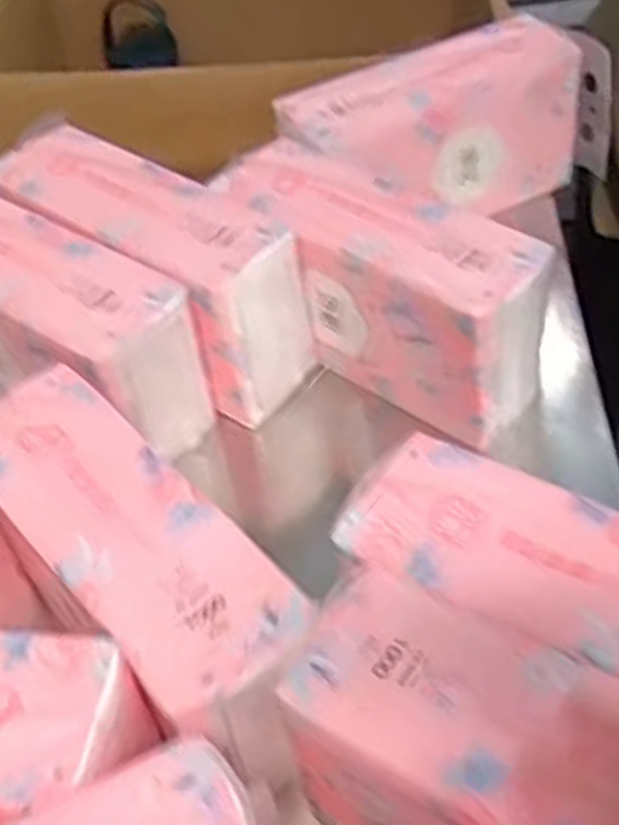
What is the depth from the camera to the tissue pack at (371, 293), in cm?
71.2
